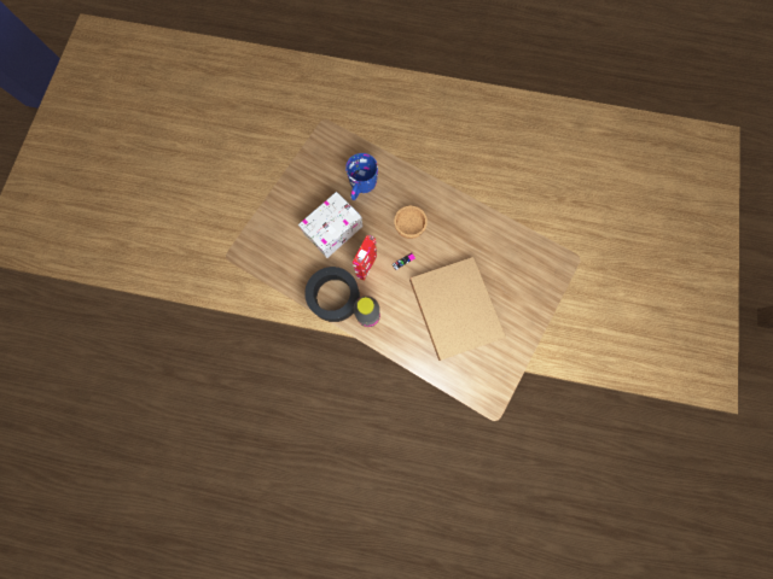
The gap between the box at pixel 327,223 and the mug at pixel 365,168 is 1.9 cm.
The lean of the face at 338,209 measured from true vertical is 90°.
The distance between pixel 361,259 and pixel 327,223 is 14.1 cm.
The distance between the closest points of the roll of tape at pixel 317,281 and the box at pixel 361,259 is 1.0 cm.
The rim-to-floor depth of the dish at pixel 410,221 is 2.1 cm.
